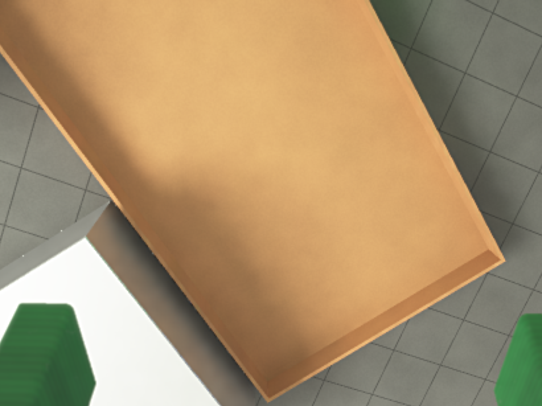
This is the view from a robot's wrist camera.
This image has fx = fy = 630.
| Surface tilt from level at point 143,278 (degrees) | 90° |
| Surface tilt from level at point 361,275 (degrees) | 0° |
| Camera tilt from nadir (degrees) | 16° |
